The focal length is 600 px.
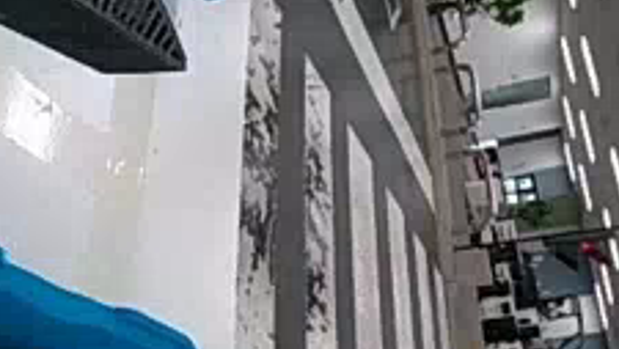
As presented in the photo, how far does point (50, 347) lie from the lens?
0.36 m

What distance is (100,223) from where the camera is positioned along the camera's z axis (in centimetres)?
46.7

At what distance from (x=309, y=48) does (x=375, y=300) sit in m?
1.64

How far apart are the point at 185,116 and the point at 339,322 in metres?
2.68

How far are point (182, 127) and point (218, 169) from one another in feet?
0.22

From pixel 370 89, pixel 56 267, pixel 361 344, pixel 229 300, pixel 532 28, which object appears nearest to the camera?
pixel 56 267

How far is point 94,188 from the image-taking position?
1.543 feet

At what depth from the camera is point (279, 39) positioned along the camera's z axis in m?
3.19

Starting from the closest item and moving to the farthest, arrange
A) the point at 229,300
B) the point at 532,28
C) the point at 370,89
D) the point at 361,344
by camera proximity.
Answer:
1. the point at 229,300
2. the point at 361,344
3. the point at 370,89
4. the point at 532,28

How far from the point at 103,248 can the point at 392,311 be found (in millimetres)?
3939

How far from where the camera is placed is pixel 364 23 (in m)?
5.25

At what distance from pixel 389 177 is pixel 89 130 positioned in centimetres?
453.7

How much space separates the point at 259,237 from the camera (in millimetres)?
2483

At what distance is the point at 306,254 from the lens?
2.92 metres

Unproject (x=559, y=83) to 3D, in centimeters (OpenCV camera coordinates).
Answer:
(365.0, -134.2, 842.7)

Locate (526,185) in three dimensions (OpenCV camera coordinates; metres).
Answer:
(3.313, 0.155, 8.777)

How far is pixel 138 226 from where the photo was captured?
1.666 ft

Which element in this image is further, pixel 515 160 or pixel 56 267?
pixel 515 160

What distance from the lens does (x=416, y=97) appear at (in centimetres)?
734.9

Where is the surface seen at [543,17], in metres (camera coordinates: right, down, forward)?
(3.332, -2.248, 8.328)

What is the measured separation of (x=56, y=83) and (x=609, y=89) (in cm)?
870.6

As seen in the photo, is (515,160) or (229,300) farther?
(515,160)

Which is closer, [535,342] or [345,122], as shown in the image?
[345,122]
